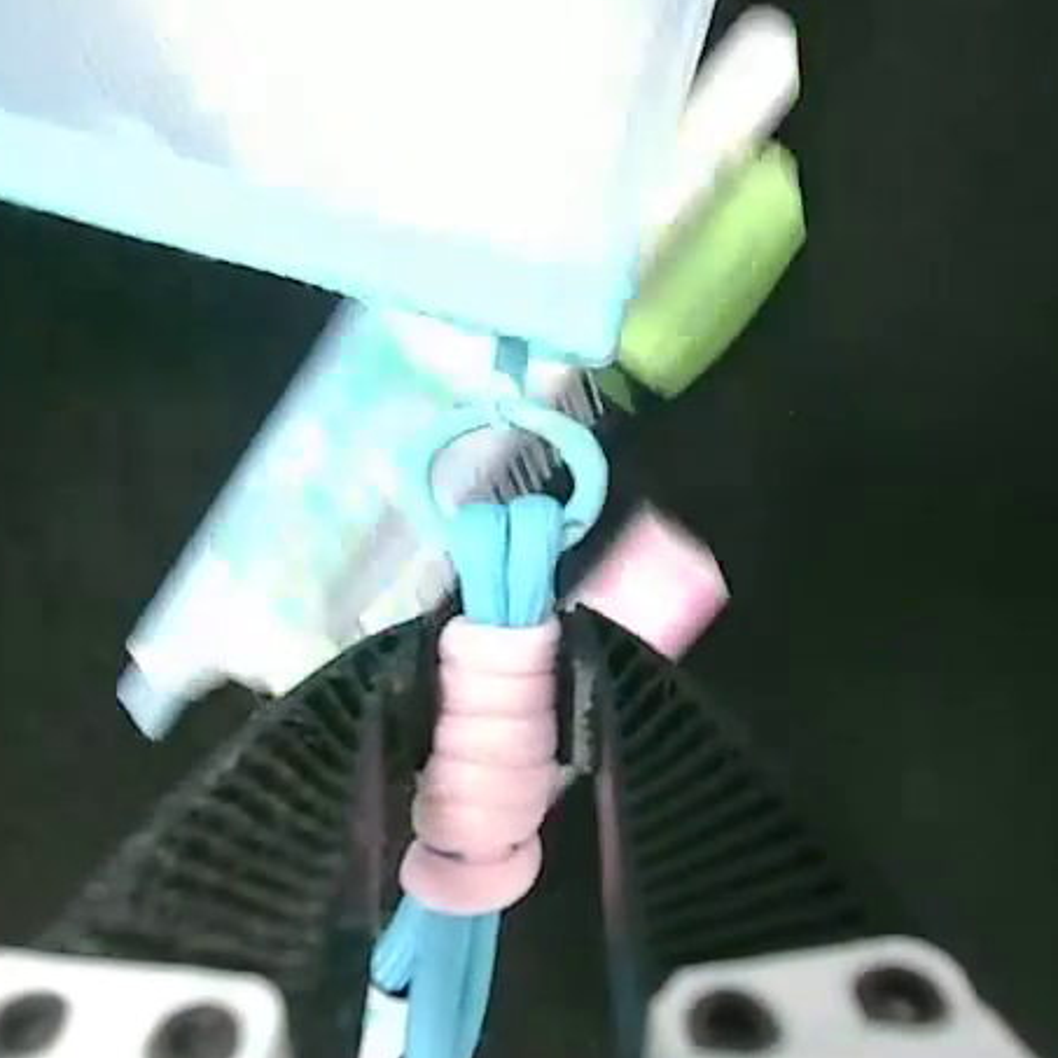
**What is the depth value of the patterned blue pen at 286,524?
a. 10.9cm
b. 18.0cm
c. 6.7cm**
b

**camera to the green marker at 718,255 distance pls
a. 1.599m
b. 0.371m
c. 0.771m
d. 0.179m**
d

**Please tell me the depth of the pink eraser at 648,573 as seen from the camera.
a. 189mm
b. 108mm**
a

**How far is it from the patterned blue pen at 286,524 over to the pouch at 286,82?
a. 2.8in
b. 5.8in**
a

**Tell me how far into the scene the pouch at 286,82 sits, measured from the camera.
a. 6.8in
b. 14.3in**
a

